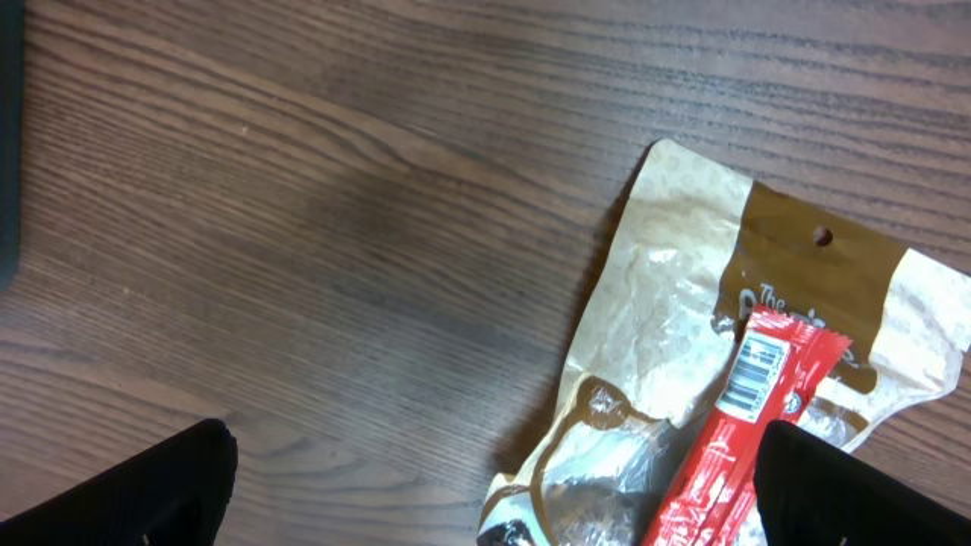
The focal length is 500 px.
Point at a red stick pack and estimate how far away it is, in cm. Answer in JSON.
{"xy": [791, 351], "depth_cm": 17.6}
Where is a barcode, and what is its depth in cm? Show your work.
Pixel: (760, 358)
Edge pixels: (736, 416), (769, 337)
Apparent size = sqrt((769 - 736)^2 + (416 - 337)^2) = 86 px
Real size: about 3.2 cm
Distance = focal length * real size / apparent size = 500 * 3.2 / 86 = 18.6 cm
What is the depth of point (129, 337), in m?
0.243
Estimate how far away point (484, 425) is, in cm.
23.8
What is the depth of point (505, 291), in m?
0.219
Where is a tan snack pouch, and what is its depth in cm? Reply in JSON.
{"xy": [722, 247], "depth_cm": 19.4}
